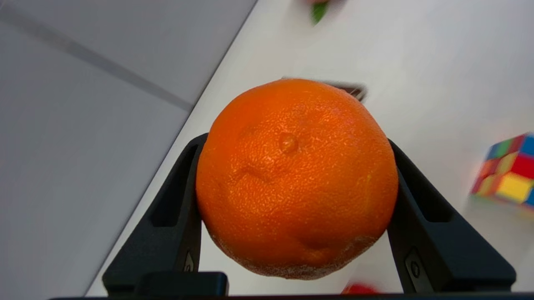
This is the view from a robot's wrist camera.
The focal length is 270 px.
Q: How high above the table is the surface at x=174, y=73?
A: Approximately 0.061 m
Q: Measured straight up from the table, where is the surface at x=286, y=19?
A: Approximately 0.000 m
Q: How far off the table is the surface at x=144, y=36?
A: Approximately 0.120 m
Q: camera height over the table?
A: Approximately 0.319 m
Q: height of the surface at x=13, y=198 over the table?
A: Approximately 0.156 m
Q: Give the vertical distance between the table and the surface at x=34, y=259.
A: Approximately 0.106 m
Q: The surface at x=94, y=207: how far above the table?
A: Approximately 0.068 m
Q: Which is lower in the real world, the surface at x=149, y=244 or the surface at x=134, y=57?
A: The surface at x=134, y=57
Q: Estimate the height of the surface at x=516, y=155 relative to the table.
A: Approximately 0.054 m
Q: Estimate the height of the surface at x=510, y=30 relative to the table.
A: Approximately 0.000 m
